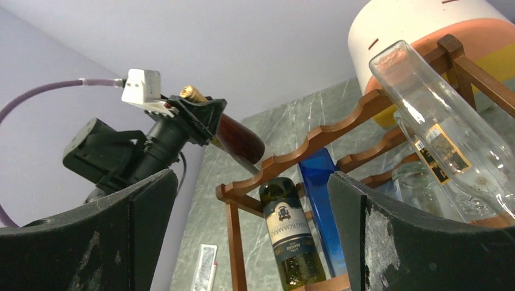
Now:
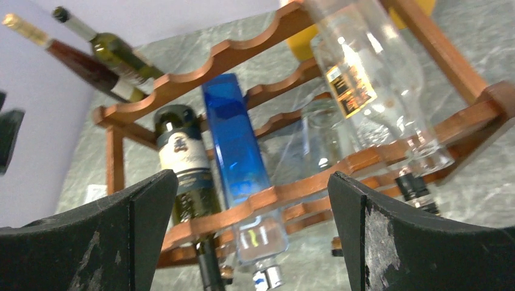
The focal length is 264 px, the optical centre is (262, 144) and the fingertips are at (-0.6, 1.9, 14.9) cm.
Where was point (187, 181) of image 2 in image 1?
[293, 247]
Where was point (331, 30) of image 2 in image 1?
[407, 109]
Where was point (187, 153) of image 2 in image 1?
[290, 221]
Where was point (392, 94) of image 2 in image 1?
[483, 166]
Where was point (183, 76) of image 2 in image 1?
[284, 156]
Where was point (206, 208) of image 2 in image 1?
[312, 273]
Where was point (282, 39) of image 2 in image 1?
[366, 119]
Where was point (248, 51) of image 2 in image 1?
[338, 132]
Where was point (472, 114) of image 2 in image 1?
out of view
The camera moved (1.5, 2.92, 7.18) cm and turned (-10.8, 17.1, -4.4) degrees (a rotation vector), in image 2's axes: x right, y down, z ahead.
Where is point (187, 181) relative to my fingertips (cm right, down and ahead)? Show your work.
Same point in image 1: (293, 247)
Lens distortion: small
Corrected for the turn = (293, 247) rotated by (10.8, -17.1, 4.4) degrees = (208, 193)
Shift in x = 208 - 187 = 21 px
Pixels from centre = 208 - 262 = -54 px
Depth = (focal length * move right - pixels from centre * move ahead) / shift = (264 * 1.5 - (-54) * 7.18) / 21 = (396 - (-387.72)) / 21 = 783.72 / 21 = 37.3 cm
Right of the camera = (x - centre x) * depth / focal length = (187 - 262) * 37.3 / 264 = -10.6 cm
Down from the camera = (y - centre y) * depth / focal length = (181 - 144) * 37.3 / 264 = 5.2 cm
From the fingertips = (right, down, depth) - fingertips = (-10.6, 5.2, 37.3) - (-0.6, 1.9, 14.9) = (-10.0, 3.3, 22.4) cm
Would closing now pinch that exact spot? no
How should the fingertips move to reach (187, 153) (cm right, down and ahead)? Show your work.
Same point in image 1: (290, 221)
Lens distortion: small
Corrected for the turn = (290, 221) rotated by (10.8, -17.1, 4.4) degrees = (207, 169)
Shift in x = 207 - 187 = 20 px
Pixels from centre = 207 - 262 = -55 px
Depth = (focal length * move right - pixels from centre * move ahead) / shift = (264 * 1.5 - (-55) * 7.18) / 20 = (396 - (-394.9)) / 20 = 790.9 / 20 = 39.5 cm
Right of the camera = (x - centre x) * depth / focal length = (187 - 262) * 39.5 / 264 = -11.2 cm
Down from the camera = (y - centre y) * depth / focal length = (153 - 144) * 39.5 / 264 = 1.3 cm
From the fingertips = (right, down, depth) - fingertips = (-11.2, 1.3, 39.5) - (-0.6, 1.9, 14.9) = (-10.6, -0.6, 24.6) cm
Would closing now pinch that exact spot? no
